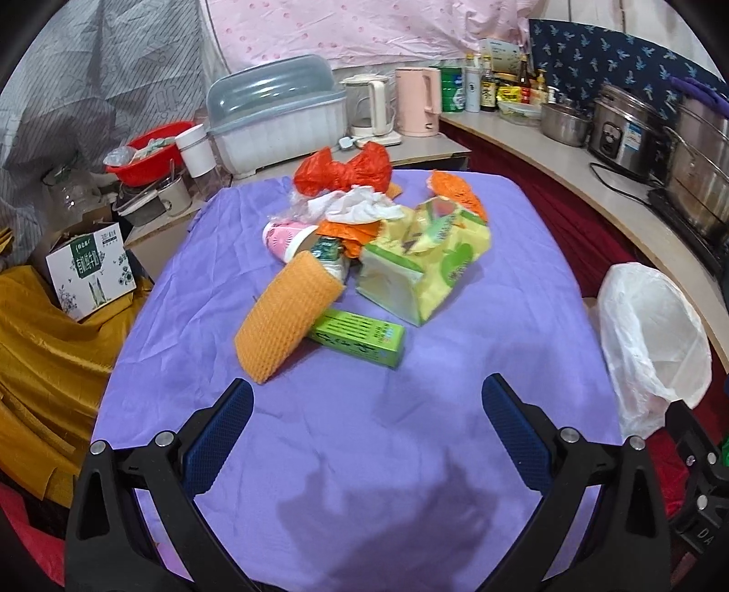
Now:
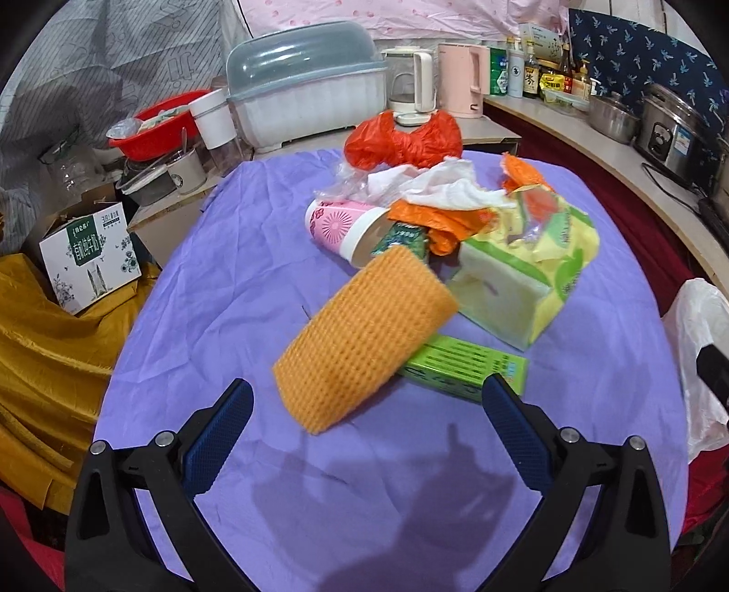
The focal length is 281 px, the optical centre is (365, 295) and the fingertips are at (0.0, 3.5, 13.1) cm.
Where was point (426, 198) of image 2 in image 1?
[339, 217]
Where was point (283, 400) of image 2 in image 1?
[239, 359]
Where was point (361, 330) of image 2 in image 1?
[281, 305]
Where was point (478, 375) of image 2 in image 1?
[363, 336]
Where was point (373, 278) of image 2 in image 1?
[289, 272]
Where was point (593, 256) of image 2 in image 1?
[485, 249]
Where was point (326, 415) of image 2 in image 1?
[264, 367]
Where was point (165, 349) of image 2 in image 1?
[160, 337]
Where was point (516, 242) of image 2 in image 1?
[395, 242]
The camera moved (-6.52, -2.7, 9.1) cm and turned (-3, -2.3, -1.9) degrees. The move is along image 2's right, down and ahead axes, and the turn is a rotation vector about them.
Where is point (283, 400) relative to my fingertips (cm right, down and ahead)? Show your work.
Same point in image 1: (239, 359)
Lens distortion: small
Without the rotation = (239, 359) rotated by (3, 2.3, 1.9) degrees = (252, 339)
Parallax in y = 339 - 400 = -61 px
Pixels from centre = 339 - 295 = 44 px
Depth = (focal length * move down - pixels from centre * move ahead) / parallax = (281 * (-2.7) - 44 * 9.1) / (-61) = (-758.7 - 400.4) / (-61) = -1159.1 / (-61) = 19.0 cm
Right of the camera: about -6.0 cm
Down from the camera: about 7.7 cm
Offset = (right, down, depth) - fingertips = (-6.0, 7.7, 19.0) - (0.0, 3.5, 13.1) = (-6.0, 4.2, 5.9) cm
Between the fingers? no
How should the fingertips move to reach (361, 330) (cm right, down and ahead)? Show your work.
Same point in image 1: (281, 305)
Lens distortion: small
Without the rotation = (281, 305) rotated by (3, 2.3, 1.9) degrees = (293, 288)
Parallax in x = 293 - 361 = -68 px
Pixels from centre = 293 - 365 = -72 px
Depth = (focal length * move right - pixels from centre * move ahead) / parallax = (281 * (-6.52) - (-72) * 9.1) / (-68) = (-1832.12 - (-655.2)) / (-68) = -1176.92 / (-68) = 17.3 cm
Right of the camera = (x - centre x) * depth / focal length = (361 - 365) * 17.3 / 281 = -0.2 cm
Down from the camera = (y - centre y) * depth / focal length = (330 - 295) * 17.3 / 281 = 2.2 cm
Offset = (right, down, depth) - fingertips = (-0.2, 2.2, 17.3) - (0.0, 3.5, 13.1) = (-0.2, -1.3, 4.2) cm
Between the fingers? no
